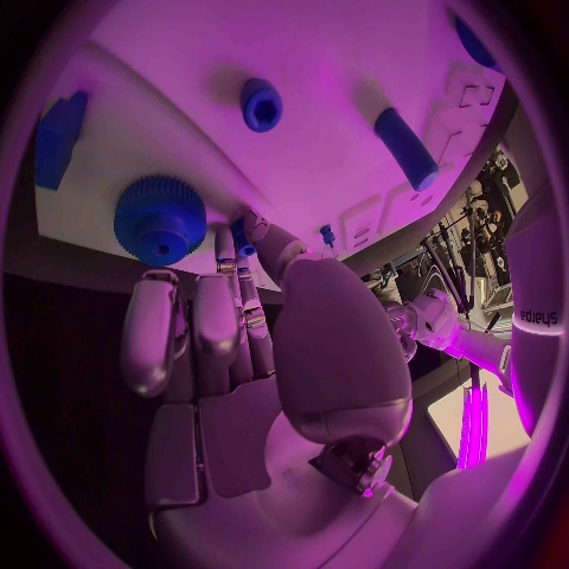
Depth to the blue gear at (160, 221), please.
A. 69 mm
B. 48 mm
A
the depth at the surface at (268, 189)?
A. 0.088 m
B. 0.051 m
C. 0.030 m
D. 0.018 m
A
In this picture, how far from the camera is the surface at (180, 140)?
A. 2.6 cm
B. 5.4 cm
B
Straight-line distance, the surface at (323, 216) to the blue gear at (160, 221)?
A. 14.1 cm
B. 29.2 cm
A
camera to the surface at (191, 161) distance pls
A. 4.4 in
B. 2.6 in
B
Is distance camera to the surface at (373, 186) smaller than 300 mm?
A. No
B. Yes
B
